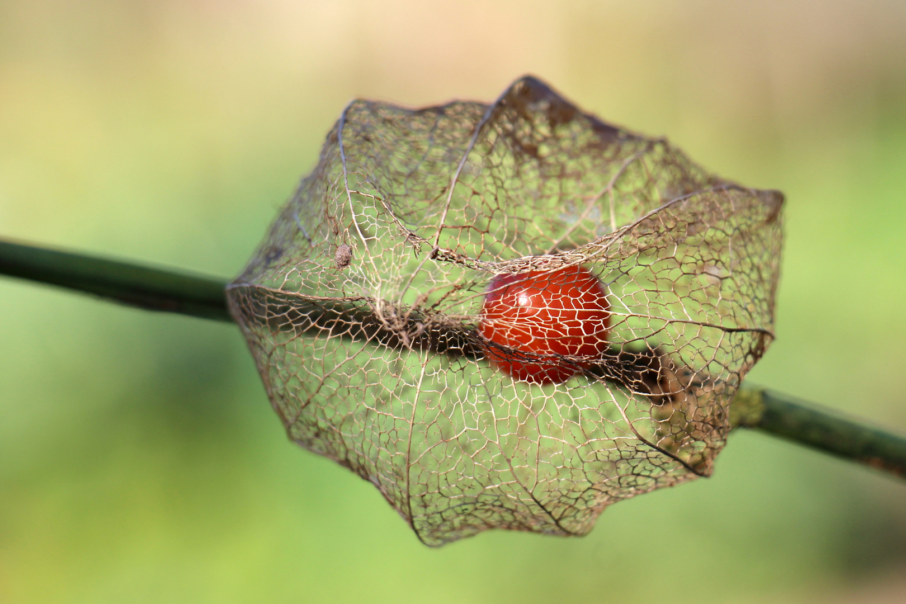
Camera-to-pixel column 552, row 144 range? Roughly is fine.

Around 9 centimeters.

How far is the orange-red fruit @ column 544, row 322 from me, looking through this camera? Roughly is fine.

It's about 7 centimeters away.

distance camera the dried physalis husk @ column 432, row 272
Roughly is fine.

Maybe 7 centimeters.

Distance from camera to pixel column 743, row 220: does it exceed 14 centimeters? (Y/N)

N

